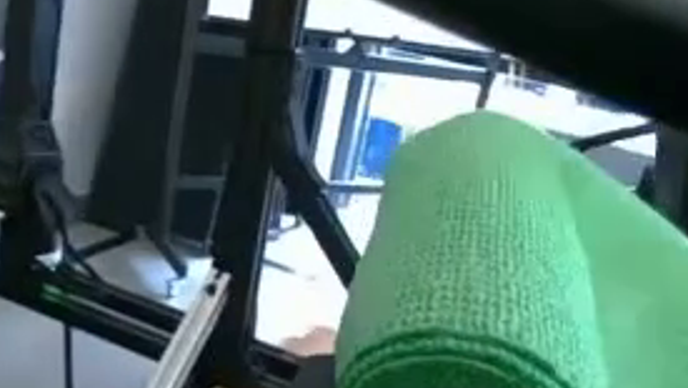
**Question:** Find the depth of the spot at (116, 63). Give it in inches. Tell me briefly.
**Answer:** Close to 120.5 in.

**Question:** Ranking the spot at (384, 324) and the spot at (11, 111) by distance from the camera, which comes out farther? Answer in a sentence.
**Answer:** I'd go with the spot at (11, 111).

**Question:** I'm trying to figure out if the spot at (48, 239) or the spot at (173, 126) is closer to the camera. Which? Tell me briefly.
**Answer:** The spot at (48, 239).

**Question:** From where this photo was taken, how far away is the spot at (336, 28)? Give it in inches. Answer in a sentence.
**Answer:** It's roughly 119.3 in from the lens.

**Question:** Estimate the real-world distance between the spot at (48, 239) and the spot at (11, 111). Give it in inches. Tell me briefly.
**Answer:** Roughly 5.1 in in a straight line.

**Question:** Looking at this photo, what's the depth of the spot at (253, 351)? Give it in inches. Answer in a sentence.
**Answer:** Its depth is about 28.4 in.

